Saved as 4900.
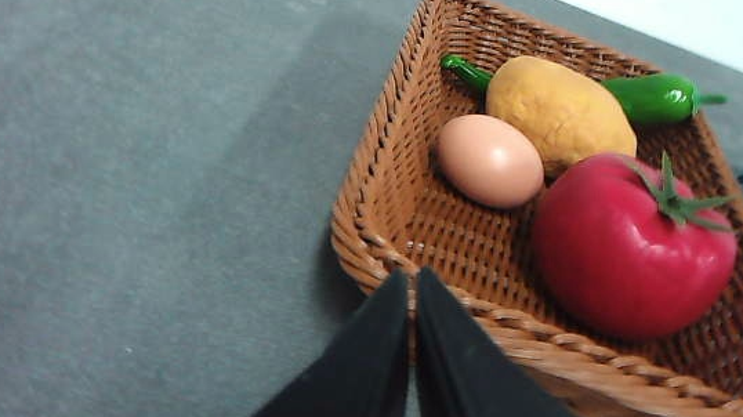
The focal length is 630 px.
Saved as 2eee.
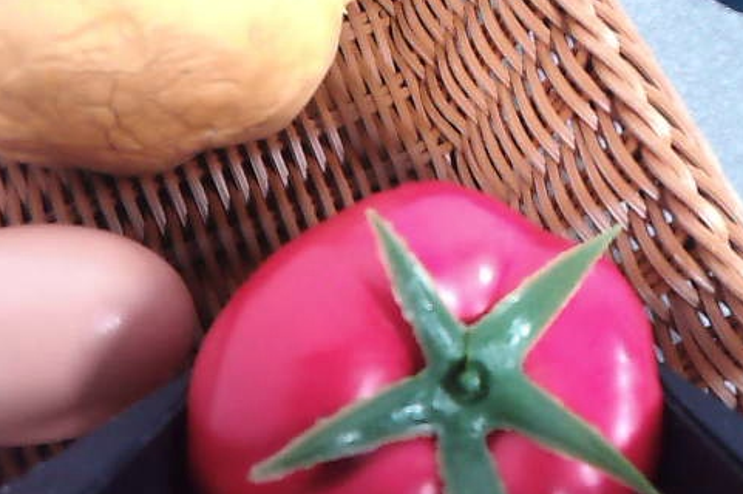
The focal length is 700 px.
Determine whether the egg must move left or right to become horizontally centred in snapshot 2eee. right
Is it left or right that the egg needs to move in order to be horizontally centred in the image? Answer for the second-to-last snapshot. left
